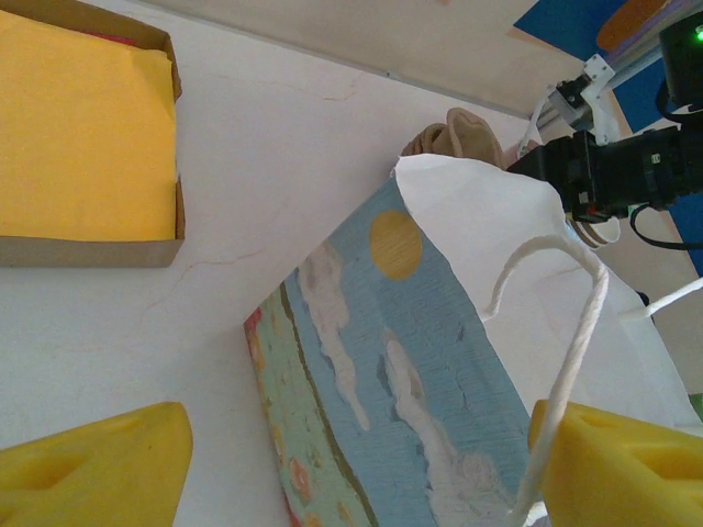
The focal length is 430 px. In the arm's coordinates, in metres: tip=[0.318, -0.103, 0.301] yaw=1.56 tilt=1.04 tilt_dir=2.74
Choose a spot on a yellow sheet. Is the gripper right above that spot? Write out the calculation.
Yellow sheet: pixel (89, 114)
Going straight down, the gripper lands at: (144, 464)
Error right in the picture: about -0.099 m
Error up in the picture: about 0.257 m
Picture right, in the arm's axes = (cos(yaw), sin(yaw)) = (cos(1.56), sin(1.56)) = (0.011, 1.000)
Picture up, in the arm's axes = (-sin(yaw), cos(yaw)) = (-1.000, 0.011)
Move = error right * picture right + error up * picture up = -0.099 * (0.011, 1.000) + 0.257 * (-1.000, 0.011) = (-0.258, -0.096) m
New position = tip + move = (0.318, -0.103) + (-0.258, -0.096) = (0.060, -0.199) m
Length of the move = sqrt((-0.258)^2 + (-0.096)^2) = 0.275 m
Lined up (within 0.02 m)? 0.275 >= 0.02, so no
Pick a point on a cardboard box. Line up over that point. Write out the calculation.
Cardboard box: pixel (20, 251)
Going straight down, the gripper lands at: (144, 464)
Error right in the picture: about -0.108 m
Error up in the picture: about 0.127 m
Picture right, in the arm's axes = (cos(yaw), sin(yaw)) = (cos(1.56), sin(1.56)) = (0.011, 1.000)
Picture up, in the arm's axes = (-sin(yaw), cos(yaw)) = (-1.000, 0.011)
Move = error right * picture right + error up * picture up = -0.108 * (0.011, 1.000) + 0.127 * (-1.000, 0.011) = (-0.128, -0.107) m
New position = tip + move = (0.318, -0.103) + (-0.128, -0.107) = (0.190, -0.210) m
Length of the move = sqrt((-0.128)^2 + (-0.107)^2) = 0.167 m
Lined up before moving (within 0.02 m)? 0.167 >= 0.02, so no
